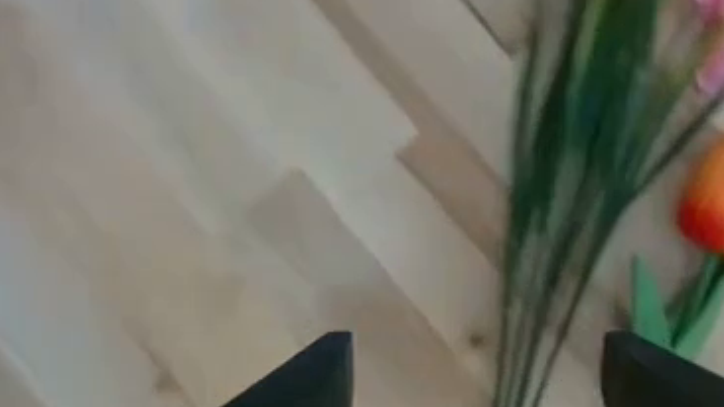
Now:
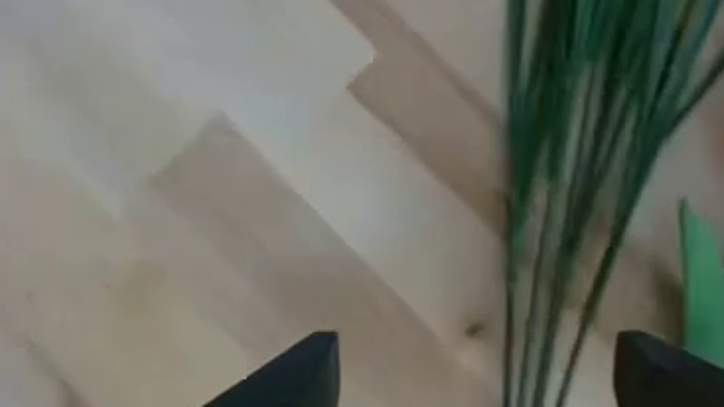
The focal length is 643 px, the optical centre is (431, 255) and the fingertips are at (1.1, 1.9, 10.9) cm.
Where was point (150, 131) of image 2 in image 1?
[243, 178]
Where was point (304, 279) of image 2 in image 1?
[352, 296]
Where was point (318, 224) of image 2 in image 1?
[365, 254]
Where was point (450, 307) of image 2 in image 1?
[460, 323]
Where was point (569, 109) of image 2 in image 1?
[556, 182]
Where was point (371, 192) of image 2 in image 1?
[407, 233]
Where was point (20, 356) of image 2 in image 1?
[129, 341]
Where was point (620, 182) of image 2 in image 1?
[590, 237]
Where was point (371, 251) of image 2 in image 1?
[403, 277]
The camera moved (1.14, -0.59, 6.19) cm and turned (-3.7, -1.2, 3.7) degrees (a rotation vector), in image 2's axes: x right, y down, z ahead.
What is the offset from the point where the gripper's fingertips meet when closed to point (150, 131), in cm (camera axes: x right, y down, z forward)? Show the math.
Same point in image 1: (243, 178)
Lens distortion: small
Without the rotation = (243, 178) rotated by (3.7, 1.2, -3.7) degrees = (250, 148)
Disparity in x = 250 − 150 = 100 px
Pixels from centre = 250 − 431 = -181 px
Depth = (focal length × move right − pixels from centre × move ahead) ÷ disparity = (643 × 1.14 − (-181) × 6.19) ÷ 100 = (733.02 − (-1120.39)) ÷ 100 = 1853.41 ÷ 100 = 18.5 cm
Right of the camera = (x − centre x) × depth ÷ focal length = (150 − 431) × 18.5 ÷ 643 = -8.1 cm
Down from the camera = (y − centre y) × depth ÷ focal length = (131 − 255) × 18.5 ÷ 643 = -3.6 cm
From the fingertips = (right, down, depth) − fingertips = (-8.1, -3.6, 18.5) − (1.1, 1.9, 10.9) = (-9.2, -5.5, 7.6) cm
Would the fingertips close on that exact spot? no
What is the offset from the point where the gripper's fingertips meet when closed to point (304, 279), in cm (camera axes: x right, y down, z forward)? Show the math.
Same point in image 1: (352, 296)
Lens distortion: small
Without the rotation = (352, 296) rotated by (3.7, 1.2, -3.7) degrees = (367, 259)
Disparity in x = 367 − 304 = 63 px
Pixels from centre = 367 − 431 = -64 px
Depth = (focal length × move right − pixels from centre × move ahead) ÷ disparity = (643 × 1.14 − (-64) × 6.19) ÷ 63 = (733.02 − (-396.16)) ÷ 63 = 1129.18 ÷ 63 = 17.9 cm
Right of the camera = (x − centre x) × depth ÷ focal length = (304 − 431) × 17.9 ÷ 643 = -3.5 cm
Down from the camera = (y − centre y) × depth ÷ focal length = (279 − 255) × 17.9 ÷ 643 = 0.7 cm
From the fingertips = (right, down, depth) − fingertips = (-3.5, 0.7, 17.9) − (1.1, 1.9, 10.9) = (-4.6, -1.2, 7.0) cm
Would the fingertips close on that exact spot? no
